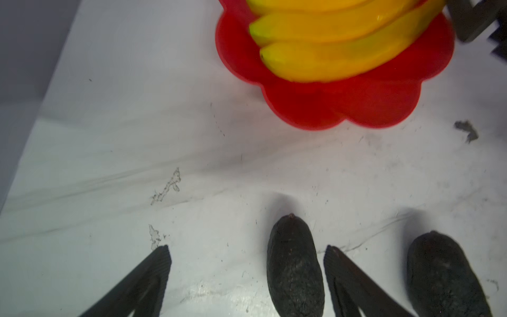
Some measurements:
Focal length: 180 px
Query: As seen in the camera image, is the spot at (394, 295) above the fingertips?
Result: no
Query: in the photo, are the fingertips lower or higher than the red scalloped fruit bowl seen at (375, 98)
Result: lower
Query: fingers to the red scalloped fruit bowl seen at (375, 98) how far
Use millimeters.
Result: 206 mm
